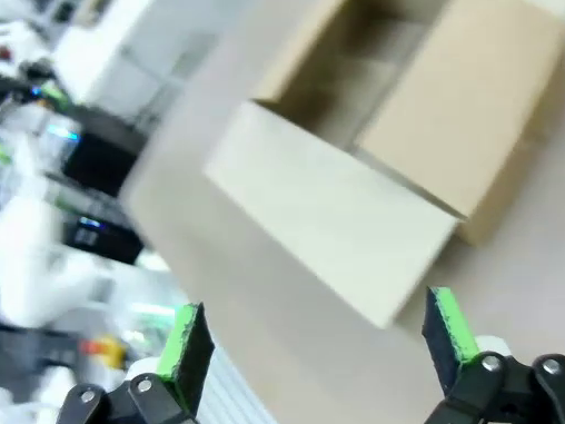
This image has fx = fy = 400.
What's the camera's distance to the surface at (135,198)? Answer in centimeters. 85.8
Which one is deeper in the image, the surface at (555,119) or the surface at (335,15)? surface at (335,15)
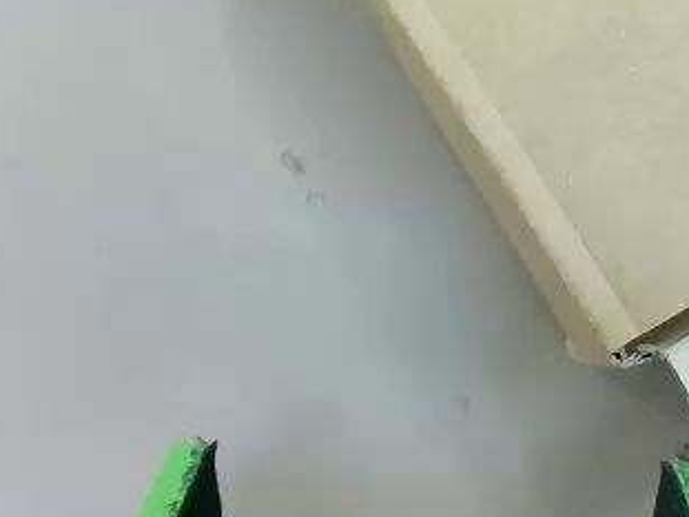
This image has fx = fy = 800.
What's the camera's distance to the surface at (58,507)? Answer in centimeters. 25.7
Which one is deeper in the image, the surface at (679,509) or the surface at (399,498)? surface at (399,498)
